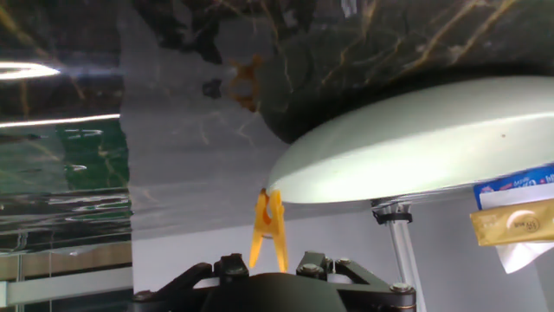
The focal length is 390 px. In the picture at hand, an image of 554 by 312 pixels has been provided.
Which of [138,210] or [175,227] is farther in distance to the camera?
[175,227]

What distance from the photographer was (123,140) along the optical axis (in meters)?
0.202

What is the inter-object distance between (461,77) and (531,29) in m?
0.040

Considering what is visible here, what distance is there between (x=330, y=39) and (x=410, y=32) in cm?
2.9

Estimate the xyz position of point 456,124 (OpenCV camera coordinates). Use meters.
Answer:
(0.065, -0.010, 0.145)

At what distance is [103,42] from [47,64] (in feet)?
0.076

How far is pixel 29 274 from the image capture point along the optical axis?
1.783 metres

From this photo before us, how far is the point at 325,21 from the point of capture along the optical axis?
12.3 cm

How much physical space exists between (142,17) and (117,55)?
0.072 feet

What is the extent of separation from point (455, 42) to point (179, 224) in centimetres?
50.7

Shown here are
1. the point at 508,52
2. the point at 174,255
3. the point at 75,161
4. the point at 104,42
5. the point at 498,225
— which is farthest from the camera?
the point at 174,255

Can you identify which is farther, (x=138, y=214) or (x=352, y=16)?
(x=138, y=214)

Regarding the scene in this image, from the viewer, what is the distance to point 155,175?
0.924ft

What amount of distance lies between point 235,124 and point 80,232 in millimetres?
412

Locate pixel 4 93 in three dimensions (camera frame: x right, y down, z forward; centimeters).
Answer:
(-9.7, -2.1, 13.8)

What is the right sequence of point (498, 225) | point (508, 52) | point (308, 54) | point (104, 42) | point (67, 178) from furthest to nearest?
1. point (498, 225)
2. point (67, 178)
3. point (508, 52)
4. point (308, 54)
5. point (104, 42)

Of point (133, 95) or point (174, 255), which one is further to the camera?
point (174, 255)

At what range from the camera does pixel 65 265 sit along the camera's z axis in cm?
182.7

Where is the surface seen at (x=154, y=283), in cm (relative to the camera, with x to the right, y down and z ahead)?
(-26.6, 27.9, 83.4)

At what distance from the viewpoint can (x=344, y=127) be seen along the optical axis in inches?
6.41

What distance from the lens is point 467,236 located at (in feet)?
3.153

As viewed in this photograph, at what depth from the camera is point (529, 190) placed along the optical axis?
54.3 centimetres

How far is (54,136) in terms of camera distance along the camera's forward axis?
18.4 cm
